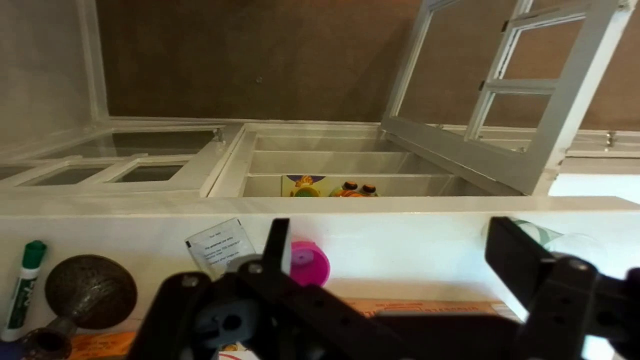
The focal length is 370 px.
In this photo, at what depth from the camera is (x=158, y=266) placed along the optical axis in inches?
16.27

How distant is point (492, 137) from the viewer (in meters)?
0.827

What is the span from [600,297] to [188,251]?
38.5 cm

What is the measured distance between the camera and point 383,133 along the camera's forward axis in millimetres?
1455

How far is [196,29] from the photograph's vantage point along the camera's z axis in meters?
1.320

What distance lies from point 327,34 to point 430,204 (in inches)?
43.65

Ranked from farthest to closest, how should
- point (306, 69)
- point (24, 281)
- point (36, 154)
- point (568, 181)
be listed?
point (306, 69), point (36, 154), point (568, 181), point (24, 281)

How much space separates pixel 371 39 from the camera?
1.416 m

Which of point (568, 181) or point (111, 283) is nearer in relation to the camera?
point (111, 283)

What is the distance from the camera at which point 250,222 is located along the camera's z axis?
0.410m

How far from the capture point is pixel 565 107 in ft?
1.837

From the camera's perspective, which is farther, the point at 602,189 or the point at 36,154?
the point at 36,154

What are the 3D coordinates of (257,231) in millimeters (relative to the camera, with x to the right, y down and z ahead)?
(-73, 55, 414)

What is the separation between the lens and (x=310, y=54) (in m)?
1.399

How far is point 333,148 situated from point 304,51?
0.385 m

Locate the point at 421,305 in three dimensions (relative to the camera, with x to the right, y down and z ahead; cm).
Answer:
(12.1, 15.0, 44.9)

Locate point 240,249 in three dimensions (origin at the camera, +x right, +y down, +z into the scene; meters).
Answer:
(-0.093, 0.076, 0.417)

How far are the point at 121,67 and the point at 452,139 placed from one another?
117.6 centimetres

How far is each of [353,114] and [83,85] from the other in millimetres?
975

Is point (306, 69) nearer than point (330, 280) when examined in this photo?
No

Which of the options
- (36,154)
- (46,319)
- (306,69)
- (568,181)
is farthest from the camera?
(306,69)

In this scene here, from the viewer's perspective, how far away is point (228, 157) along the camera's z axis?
0.802 m

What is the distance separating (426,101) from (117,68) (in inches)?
47.33
